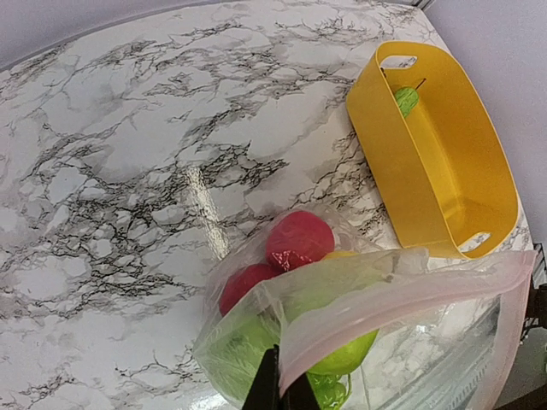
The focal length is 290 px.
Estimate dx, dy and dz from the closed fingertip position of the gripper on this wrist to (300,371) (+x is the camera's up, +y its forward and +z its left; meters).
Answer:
(0.007, -0.018, -0.005)

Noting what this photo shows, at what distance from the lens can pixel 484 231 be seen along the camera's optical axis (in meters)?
0.374

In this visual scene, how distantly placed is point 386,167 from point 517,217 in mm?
236

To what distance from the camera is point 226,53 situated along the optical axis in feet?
1.264

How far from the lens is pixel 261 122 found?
37.8cm

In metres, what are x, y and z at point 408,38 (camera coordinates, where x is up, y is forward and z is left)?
(0.388, 0.523, -0.292)

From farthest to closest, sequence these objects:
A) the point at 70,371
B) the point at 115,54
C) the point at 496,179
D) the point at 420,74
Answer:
the point at 420,74 > the point at 496,179 > the point at 115,54 > the point at 70,371

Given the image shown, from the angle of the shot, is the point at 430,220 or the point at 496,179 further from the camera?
the point at 496,179

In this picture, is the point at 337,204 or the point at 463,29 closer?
the point at 337,204

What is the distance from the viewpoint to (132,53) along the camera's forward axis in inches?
13.59

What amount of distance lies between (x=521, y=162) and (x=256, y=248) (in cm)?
66.9

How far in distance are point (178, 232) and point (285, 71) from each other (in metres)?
0.284

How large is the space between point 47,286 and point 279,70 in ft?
1.436

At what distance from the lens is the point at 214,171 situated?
1.141 feet

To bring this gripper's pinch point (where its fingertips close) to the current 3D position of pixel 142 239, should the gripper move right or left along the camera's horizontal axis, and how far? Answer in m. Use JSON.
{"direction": "left", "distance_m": 0.159}

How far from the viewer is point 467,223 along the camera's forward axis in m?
0.419

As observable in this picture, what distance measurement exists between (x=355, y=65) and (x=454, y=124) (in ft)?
0.664

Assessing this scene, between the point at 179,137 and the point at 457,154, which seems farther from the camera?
the point at 457,154

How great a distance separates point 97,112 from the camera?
12.49 inches

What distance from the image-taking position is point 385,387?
1.160 ft

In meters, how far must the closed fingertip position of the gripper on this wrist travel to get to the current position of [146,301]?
0.259

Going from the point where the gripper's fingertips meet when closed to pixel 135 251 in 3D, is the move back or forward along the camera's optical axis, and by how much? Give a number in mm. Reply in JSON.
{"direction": "forward", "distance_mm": 211}

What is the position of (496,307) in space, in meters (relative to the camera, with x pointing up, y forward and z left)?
(-0.194, 0.447, -0.439)

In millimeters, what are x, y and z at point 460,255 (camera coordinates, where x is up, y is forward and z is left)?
(-53, 295, -216)

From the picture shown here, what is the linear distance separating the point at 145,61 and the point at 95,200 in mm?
211

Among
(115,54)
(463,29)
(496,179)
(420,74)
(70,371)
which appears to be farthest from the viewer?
(463,29)

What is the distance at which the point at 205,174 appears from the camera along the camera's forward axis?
34.4 cm
